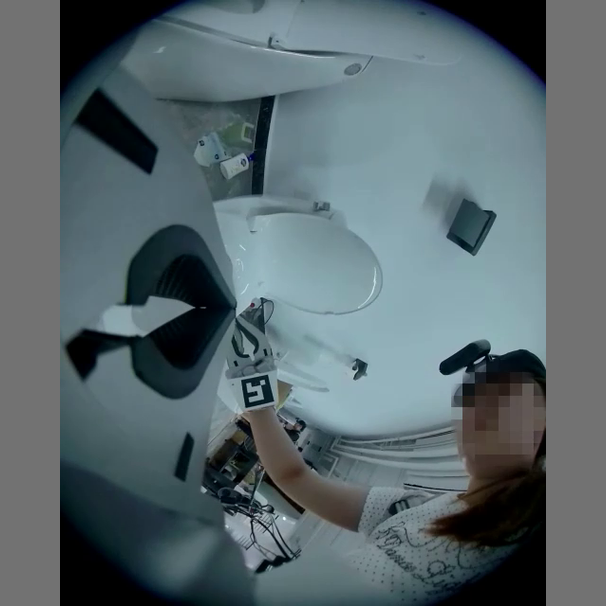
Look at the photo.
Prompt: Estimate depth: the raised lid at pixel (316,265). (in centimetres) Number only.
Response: 44.7

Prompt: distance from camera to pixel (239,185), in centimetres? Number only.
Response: 58.6

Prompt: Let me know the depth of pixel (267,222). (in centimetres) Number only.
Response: 39.2

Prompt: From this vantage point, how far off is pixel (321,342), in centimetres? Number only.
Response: 114.0

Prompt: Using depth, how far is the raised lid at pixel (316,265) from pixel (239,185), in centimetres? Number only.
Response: 63.9

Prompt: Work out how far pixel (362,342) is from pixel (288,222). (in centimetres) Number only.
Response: 85.9

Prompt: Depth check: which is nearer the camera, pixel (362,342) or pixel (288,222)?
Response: pixel (288,222)

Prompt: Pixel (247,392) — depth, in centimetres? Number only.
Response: 21.6

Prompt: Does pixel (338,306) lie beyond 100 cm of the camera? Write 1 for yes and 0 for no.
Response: 0

